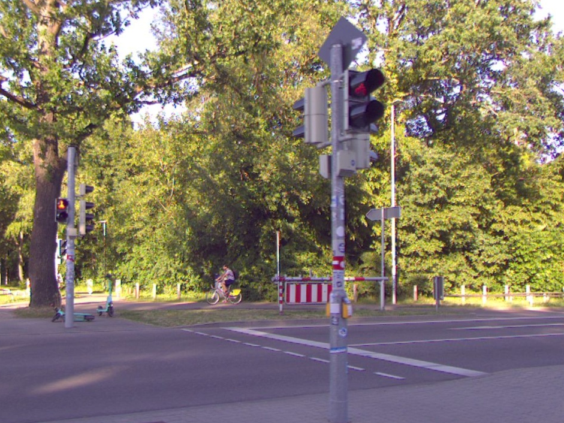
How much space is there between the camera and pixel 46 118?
1645 centimetres

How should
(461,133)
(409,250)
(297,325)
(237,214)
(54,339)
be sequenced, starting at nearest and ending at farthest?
(54,339)
(297,325)
(237,214)
(409,250)
(461,133)

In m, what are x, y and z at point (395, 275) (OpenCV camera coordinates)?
(6.06, 3.43, 33.73)

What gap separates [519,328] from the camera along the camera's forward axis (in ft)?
51.5

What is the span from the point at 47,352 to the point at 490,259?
106 feet

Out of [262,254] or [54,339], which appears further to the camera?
[262,254]

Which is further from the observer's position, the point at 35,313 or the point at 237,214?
the point at 237,214

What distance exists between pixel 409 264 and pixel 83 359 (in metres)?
28.0

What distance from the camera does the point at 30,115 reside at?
53.7 ft

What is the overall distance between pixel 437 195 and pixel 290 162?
1402cm

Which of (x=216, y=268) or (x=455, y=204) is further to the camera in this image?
(x=455, y=204)

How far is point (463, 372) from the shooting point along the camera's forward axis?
884 cm

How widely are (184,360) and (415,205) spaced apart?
89.5ft

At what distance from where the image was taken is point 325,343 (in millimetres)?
11408

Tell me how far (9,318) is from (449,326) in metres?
11.2

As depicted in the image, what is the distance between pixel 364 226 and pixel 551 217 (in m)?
12.3

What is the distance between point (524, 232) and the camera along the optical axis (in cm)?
3811

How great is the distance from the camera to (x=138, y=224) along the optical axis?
3940 cm

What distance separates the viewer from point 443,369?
8838 mm

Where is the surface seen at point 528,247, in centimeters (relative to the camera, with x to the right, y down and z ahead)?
(1435, 217, 3816)

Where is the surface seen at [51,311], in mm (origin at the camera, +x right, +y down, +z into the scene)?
(-6575, 2742, 15982)

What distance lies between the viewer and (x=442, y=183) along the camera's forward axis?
127ft

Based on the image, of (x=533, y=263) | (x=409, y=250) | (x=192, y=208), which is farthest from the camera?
(x=533, y=263)
